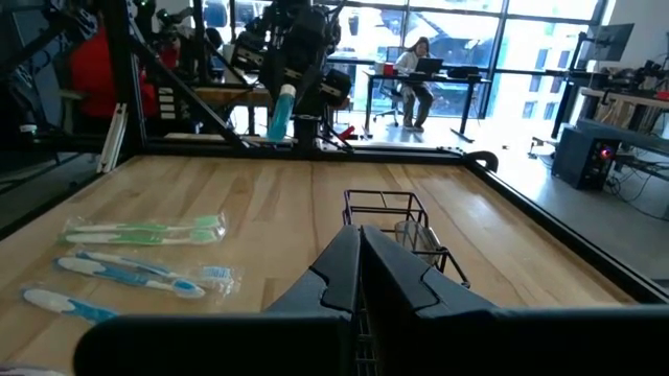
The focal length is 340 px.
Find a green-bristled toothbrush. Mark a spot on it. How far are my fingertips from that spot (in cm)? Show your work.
Where the fingertips would meet: at (366, 242), depth ~ 10.9 cm
Green-bristled toothbrush: at (203, 236), depth ~ 43.4 cm
Forward = object depth - fingertip depth = 43.4 - 10.9 = 32.5 cm
Right of the fingertips ~ -17.8 cm
Down from the fingertips ~ 4.8 cm
Straight-line distance = sqrt(forward**2 + right**2 + down**2) = sqrt(32.5**2 + (-17.8)**2 + 4.8**2) = 37.4 cm
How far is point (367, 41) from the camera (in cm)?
428.8
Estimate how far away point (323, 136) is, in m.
0.757
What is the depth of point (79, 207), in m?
0.486
